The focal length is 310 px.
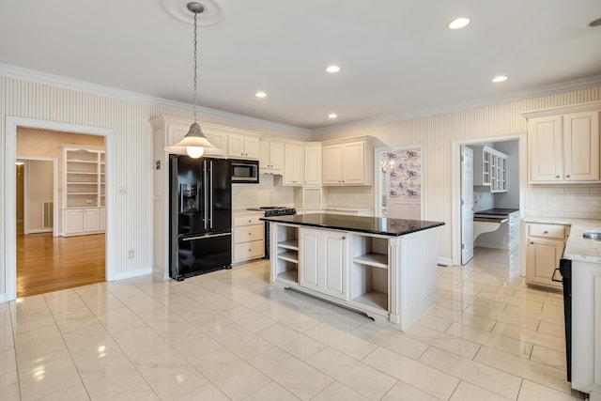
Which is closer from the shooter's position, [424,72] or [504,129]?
[424,72]

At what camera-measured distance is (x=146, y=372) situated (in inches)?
85.7

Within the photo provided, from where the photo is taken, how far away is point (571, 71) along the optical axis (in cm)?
366

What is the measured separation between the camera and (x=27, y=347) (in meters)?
2.51

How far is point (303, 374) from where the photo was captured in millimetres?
2148

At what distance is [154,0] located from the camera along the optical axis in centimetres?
229

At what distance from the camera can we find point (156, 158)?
4633 mm

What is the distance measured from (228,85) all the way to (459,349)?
3.90 m

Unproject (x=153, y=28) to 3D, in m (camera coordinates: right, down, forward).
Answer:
(-1.27, -1.49, 2.69)

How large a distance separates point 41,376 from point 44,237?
7519 mm

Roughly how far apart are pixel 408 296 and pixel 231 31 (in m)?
2.87

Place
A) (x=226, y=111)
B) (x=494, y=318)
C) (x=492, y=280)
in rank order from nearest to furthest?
(x=494, y=318) → (x=492, y=280) → (x=226, y=111)

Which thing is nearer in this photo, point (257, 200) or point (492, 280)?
point (492, 280)

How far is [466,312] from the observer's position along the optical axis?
10.5 feet

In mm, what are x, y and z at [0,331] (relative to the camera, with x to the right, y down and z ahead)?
(-2714, 1181, 2809)

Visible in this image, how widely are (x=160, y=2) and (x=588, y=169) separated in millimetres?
4767

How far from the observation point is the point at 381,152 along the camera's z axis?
235 inches

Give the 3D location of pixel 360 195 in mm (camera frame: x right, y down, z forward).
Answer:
(1218, -96, 6344)

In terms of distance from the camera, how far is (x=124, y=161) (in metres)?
4.43

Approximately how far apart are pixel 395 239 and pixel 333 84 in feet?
7.83

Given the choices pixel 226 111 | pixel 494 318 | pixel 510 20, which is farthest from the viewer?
pixel 226 111

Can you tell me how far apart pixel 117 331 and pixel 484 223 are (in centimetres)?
583

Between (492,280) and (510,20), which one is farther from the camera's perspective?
(492,280)
